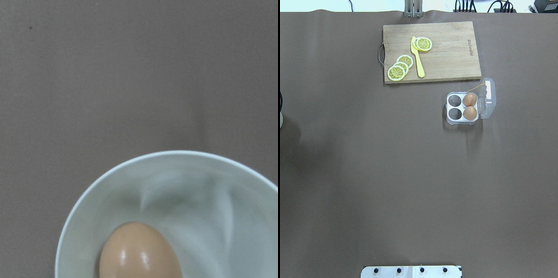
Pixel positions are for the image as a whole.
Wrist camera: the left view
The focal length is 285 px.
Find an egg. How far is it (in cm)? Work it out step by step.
Position in the image: (141, 261)
Endpoints: (100, 258), (176, 258)
Size in pixels = 176 - 100 = 76 px
Real size ≈ 4.2 cm
Depth = focal length · real size / size in pixels = 285 · 4.2 / 76 = 15.8 cm
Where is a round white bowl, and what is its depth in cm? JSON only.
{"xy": [195, 154], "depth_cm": 15.5}
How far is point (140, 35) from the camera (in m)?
0.18
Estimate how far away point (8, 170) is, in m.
0.19
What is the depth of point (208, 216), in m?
0.16
